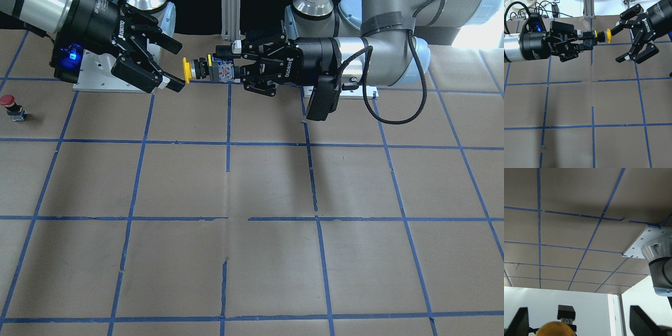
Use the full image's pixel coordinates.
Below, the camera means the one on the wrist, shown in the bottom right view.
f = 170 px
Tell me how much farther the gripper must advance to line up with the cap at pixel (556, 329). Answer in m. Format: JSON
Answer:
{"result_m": 0.066}
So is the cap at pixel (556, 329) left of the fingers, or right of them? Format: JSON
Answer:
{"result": "left"}
